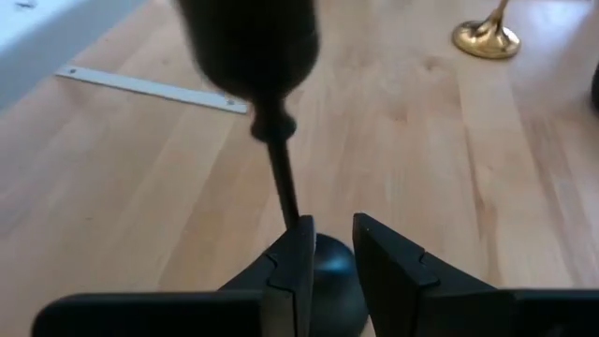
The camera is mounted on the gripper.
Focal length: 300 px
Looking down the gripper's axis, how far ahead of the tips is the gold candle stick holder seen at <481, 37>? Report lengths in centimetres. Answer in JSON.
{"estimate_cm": 24.4}
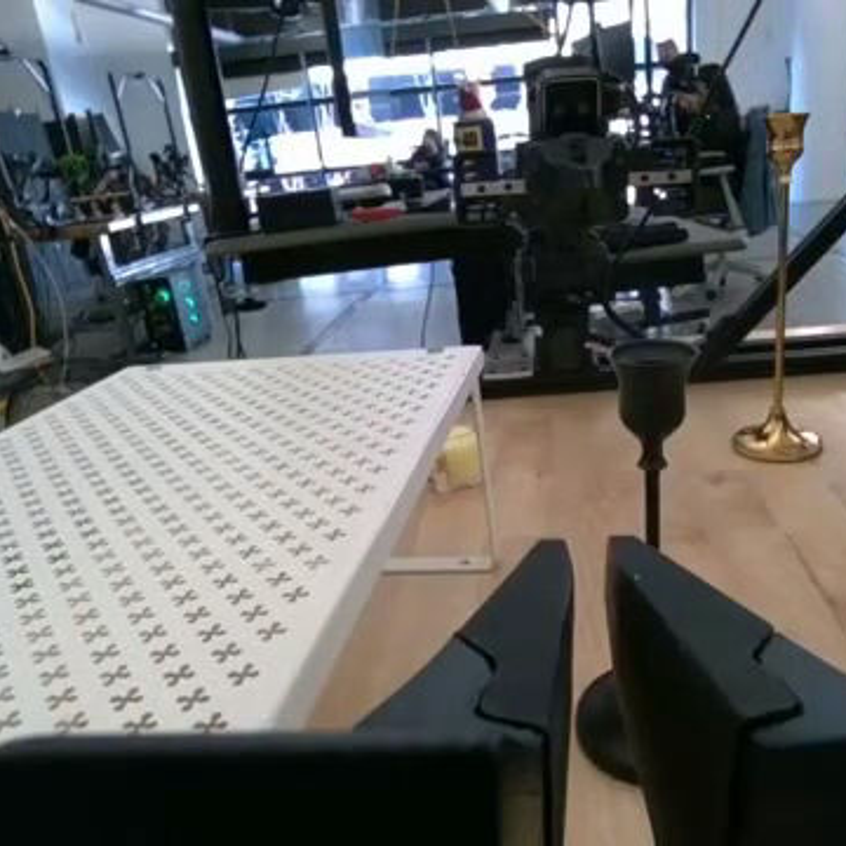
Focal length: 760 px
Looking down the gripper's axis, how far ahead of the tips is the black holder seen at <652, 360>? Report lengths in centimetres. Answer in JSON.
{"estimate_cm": 16.1}
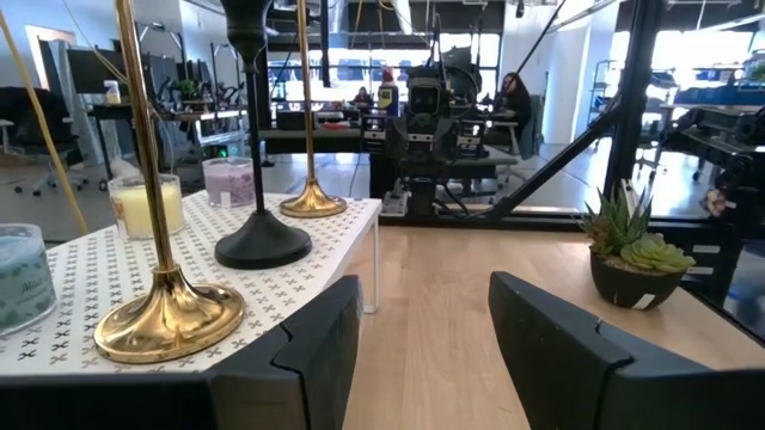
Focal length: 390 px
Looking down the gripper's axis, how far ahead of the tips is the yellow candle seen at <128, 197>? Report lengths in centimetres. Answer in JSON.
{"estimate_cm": 18.7}
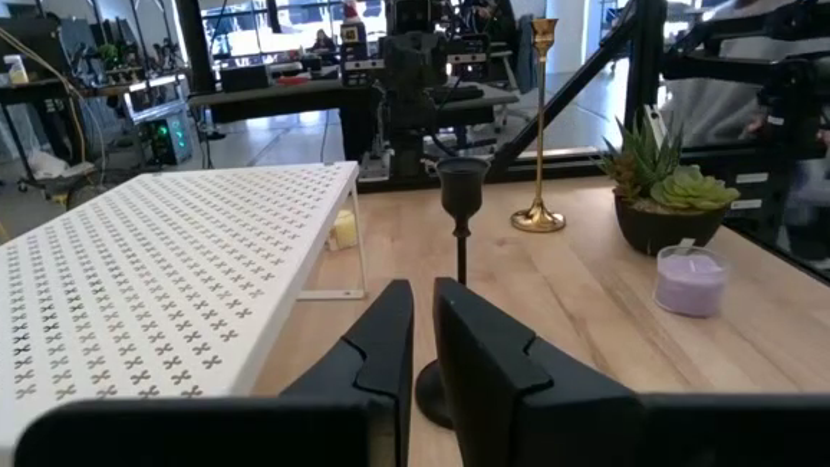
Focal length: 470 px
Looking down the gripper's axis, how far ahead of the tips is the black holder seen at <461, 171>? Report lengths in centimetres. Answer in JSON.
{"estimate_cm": 15.6}
